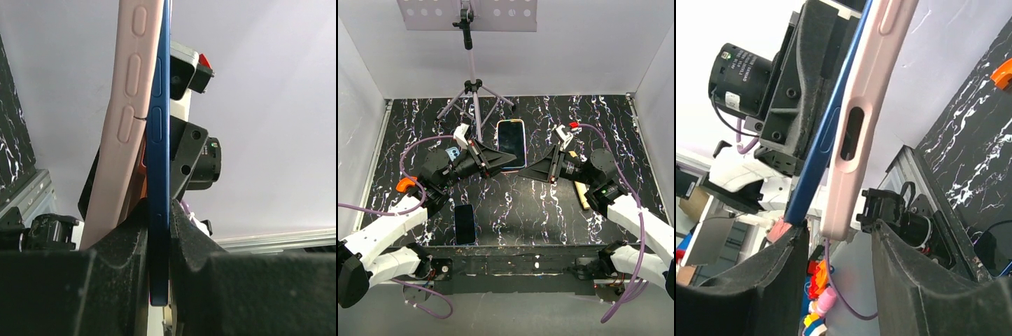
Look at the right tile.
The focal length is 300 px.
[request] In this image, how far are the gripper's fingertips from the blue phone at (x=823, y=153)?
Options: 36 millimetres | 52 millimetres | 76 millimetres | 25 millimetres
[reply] 52 millimetres
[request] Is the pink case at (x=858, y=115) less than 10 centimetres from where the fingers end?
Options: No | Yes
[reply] Yes
